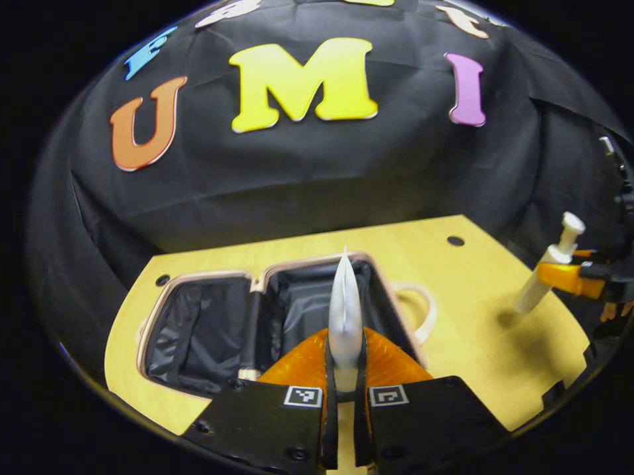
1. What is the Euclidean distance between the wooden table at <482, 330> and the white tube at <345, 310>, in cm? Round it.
approximately 35 centimetres
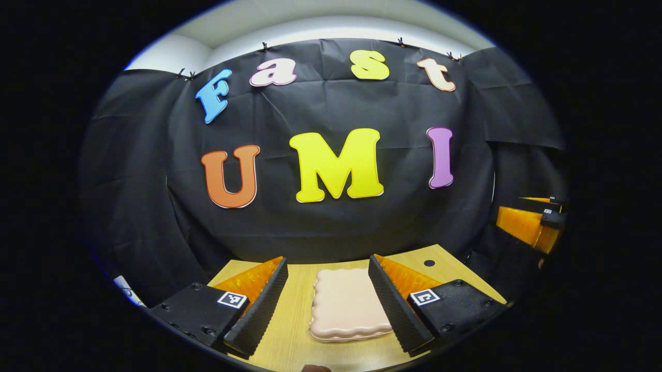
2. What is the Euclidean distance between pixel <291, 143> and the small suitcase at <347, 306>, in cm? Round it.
approximately 65 centimetres
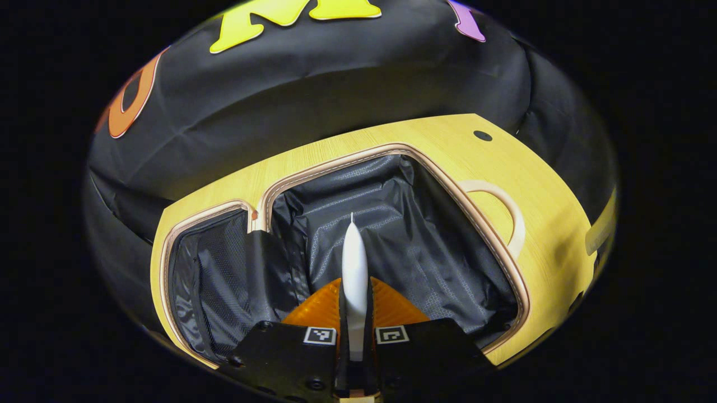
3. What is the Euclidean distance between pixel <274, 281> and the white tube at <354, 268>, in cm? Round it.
approximately 8 centimetres
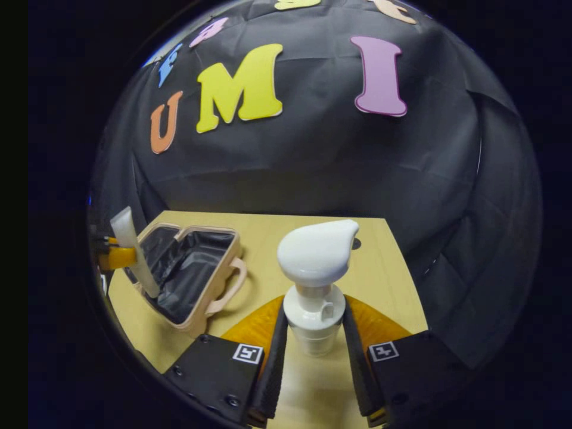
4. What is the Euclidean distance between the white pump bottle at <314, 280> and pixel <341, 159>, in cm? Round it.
approximately 58 centimetres
